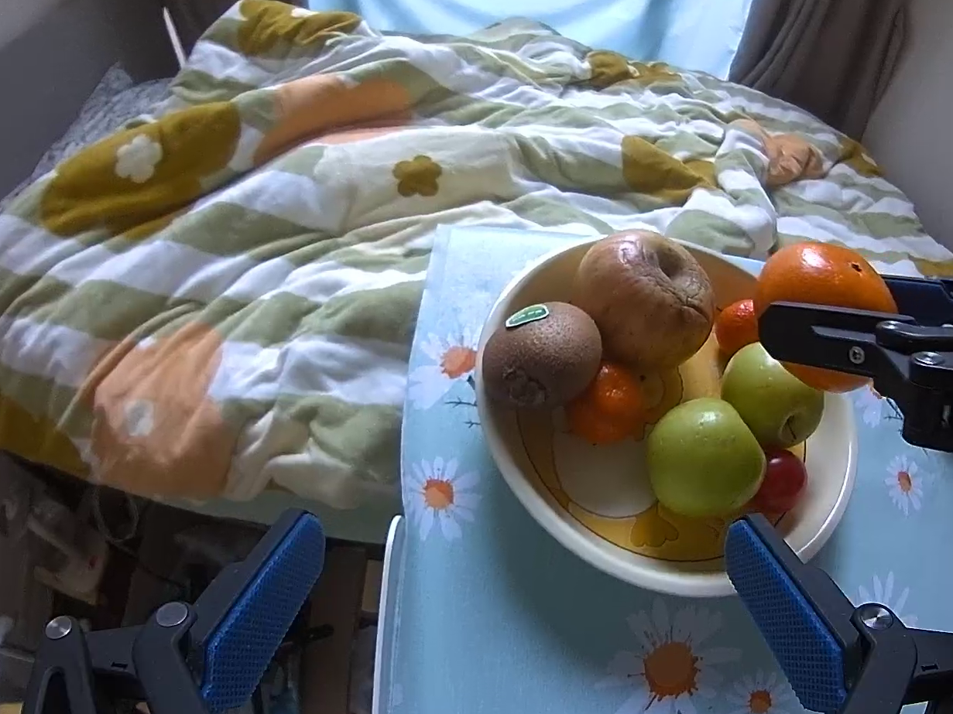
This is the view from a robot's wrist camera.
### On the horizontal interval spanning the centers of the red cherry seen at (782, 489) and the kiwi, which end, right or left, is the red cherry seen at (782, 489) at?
Right

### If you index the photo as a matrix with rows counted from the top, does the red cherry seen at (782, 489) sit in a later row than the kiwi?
Yes

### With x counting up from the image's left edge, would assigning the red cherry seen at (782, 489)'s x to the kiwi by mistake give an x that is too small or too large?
Too large

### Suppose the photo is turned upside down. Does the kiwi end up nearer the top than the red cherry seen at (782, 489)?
No

